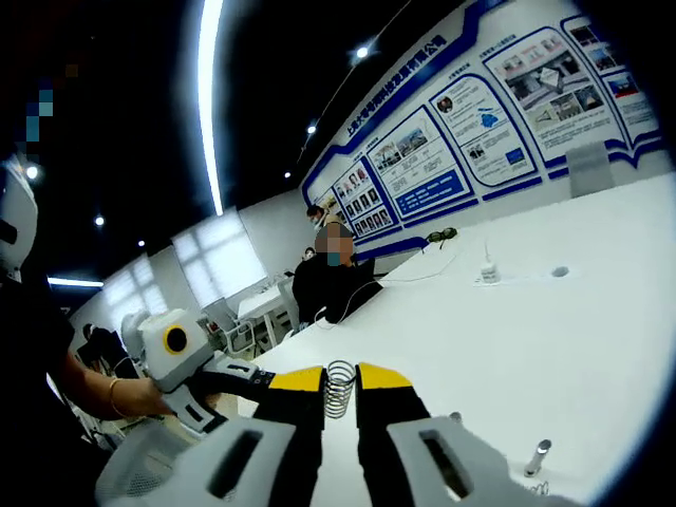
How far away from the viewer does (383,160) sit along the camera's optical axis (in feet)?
8.716

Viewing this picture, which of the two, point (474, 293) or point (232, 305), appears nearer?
point (474, 293)

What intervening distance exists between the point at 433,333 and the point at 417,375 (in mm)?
108

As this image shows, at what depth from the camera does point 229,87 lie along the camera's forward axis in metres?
1.635

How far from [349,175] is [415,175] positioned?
1.269 m

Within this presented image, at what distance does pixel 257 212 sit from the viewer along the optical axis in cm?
464.7

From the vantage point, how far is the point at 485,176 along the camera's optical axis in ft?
5.617

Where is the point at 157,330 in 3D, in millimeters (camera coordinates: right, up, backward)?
(-157, -59, -135)

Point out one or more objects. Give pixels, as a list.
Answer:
- spring [338, 396]

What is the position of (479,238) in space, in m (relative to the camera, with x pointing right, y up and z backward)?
(0.537, 0.090, -0.749)

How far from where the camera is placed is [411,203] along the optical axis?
8.818ft

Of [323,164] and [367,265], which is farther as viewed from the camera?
[323,164]

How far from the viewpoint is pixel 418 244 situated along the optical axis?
9.658ft

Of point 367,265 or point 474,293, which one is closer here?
point 474,293

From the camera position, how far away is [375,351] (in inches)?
16.42

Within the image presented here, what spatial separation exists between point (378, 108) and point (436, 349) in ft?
9.192

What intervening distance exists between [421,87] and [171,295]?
5480 mm

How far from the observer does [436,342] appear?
0.341m
